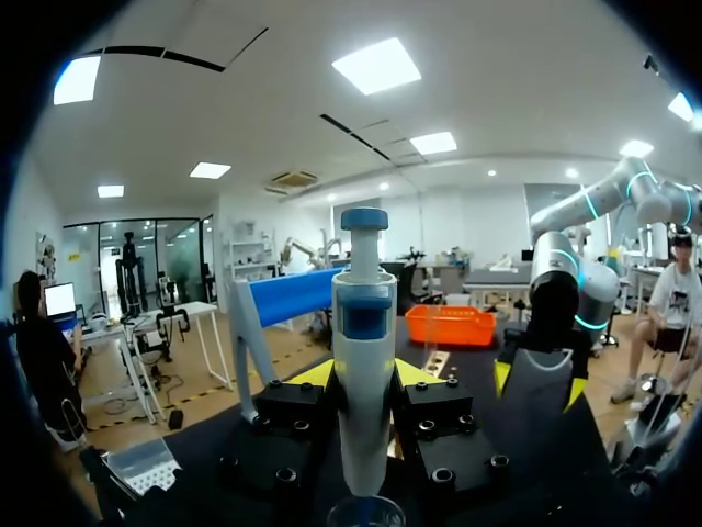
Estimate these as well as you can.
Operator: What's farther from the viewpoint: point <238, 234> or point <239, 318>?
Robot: point <238, 234>
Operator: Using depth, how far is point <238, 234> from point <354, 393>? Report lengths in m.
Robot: 5.18 metres
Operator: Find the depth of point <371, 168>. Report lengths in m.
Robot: 4.05 metres
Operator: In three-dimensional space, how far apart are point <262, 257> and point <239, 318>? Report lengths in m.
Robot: 5.08 metres
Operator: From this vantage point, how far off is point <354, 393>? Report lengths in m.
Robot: 0.09 metres
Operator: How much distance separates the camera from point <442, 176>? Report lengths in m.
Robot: 4.27 metres
